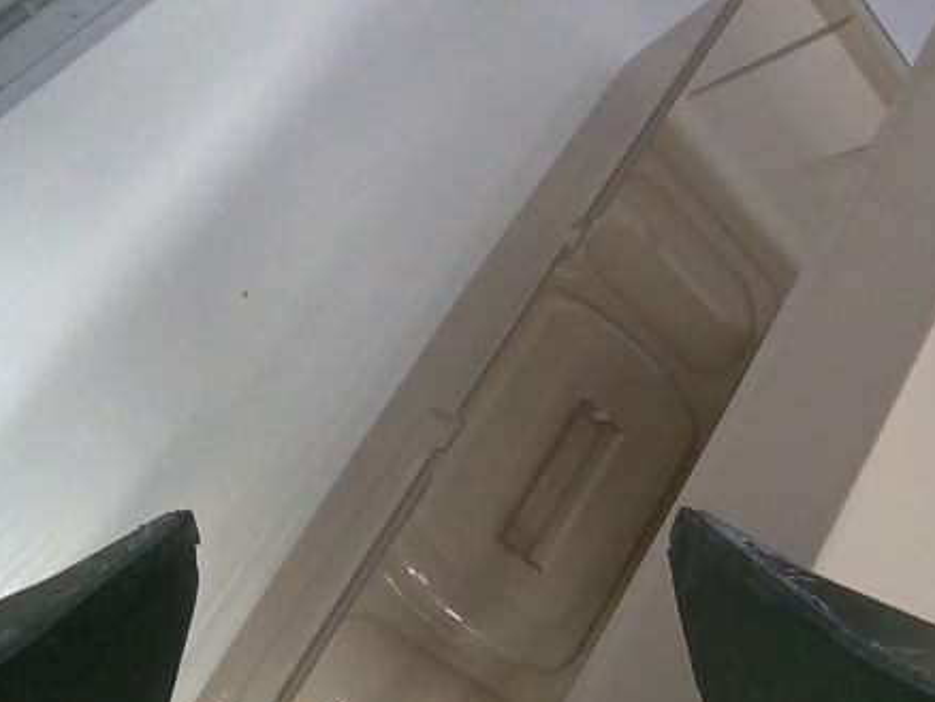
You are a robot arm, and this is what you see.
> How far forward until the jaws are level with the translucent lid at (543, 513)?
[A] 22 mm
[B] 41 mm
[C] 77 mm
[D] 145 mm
D
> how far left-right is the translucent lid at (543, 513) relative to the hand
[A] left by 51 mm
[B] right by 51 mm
B
